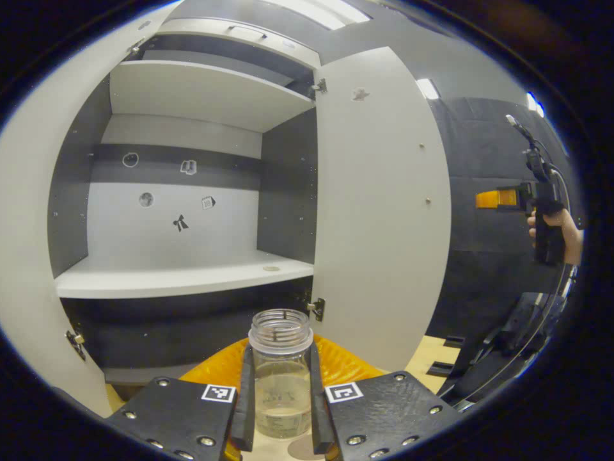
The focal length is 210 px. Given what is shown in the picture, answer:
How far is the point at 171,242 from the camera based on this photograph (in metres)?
0.455

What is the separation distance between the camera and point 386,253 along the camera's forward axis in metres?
0.321

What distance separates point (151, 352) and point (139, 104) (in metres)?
0.699

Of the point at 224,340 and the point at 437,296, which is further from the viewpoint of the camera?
the point at 224,340

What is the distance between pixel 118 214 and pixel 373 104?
64.6 cm

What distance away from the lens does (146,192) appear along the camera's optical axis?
0.395m

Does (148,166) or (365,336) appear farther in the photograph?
(148,166)

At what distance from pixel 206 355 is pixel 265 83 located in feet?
2.293

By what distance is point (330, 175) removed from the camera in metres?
0.406

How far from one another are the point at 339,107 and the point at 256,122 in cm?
28.2

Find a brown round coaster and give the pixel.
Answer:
[304, 449]

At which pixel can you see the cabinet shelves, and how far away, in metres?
(171,282), 0.267 metres

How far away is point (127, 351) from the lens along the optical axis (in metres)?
0.242

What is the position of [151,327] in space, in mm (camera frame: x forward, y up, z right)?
(364, -296, -396)

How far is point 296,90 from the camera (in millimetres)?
469

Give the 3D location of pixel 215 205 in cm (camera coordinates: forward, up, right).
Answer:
(53.3, 8.1, -25.7)

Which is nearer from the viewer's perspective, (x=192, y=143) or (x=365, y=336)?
(x=365, y=336)

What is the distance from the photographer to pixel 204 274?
1.093 feet

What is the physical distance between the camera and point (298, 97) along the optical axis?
1.305ft
